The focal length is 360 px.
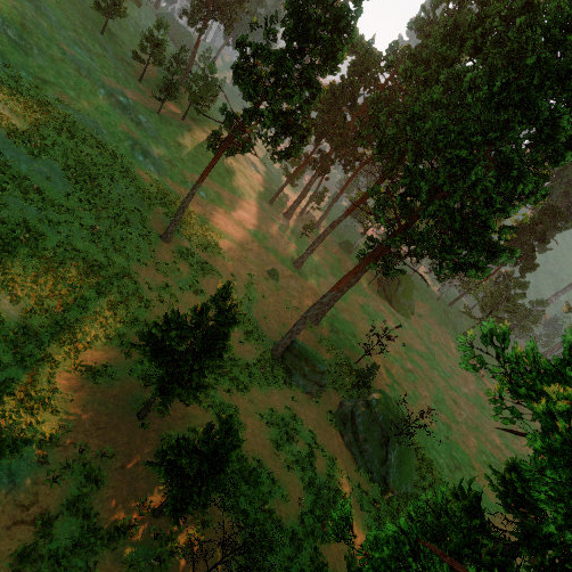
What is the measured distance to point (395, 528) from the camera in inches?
284

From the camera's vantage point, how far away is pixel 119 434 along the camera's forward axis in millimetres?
17170

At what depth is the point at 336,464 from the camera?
88.6ft

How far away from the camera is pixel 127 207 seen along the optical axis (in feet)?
97.2

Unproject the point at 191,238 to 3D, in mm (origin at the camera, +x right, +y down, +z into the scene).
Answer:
(-9234, -4662, 34611)

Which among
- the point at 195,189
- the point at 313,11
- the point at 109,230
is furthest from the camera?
the point at 195,189

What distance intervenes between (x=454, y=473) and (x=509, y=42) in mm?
35839

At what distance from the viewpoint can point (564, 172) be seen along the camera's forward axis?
240 feet

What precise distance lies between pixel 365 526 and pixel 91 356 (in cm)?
2006

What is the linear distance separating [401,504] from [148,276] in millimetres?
25242

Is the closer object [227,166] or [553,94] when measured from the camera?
[553,94]

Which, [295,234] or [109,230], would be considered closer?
[109,230]

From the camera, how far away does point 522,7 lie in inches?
1050

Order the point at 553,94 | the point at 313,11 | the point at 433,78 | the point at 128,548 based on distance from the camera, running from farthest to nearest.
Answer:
the point at 433,78, the point at 313,11, the point at 553,94, the point at 128,548

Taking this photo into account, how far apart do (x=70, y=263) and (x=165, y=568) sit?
1687 cm

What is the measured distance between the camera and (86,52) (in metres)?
40.3

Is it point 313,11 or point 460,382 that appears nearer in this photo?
point 313,11

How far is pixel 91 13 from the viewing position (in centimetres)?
4957

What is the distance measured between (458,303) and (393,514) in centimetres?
6087

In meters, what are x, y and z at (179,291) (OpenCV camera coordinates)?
(-8.55, 0.34, 28.48)

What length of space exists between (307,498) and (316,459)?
3.65 metres

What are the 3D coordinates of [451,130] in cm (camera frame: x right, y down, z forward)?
(1018, -971, 2287)

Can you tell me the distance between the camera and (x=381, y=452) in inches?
1149
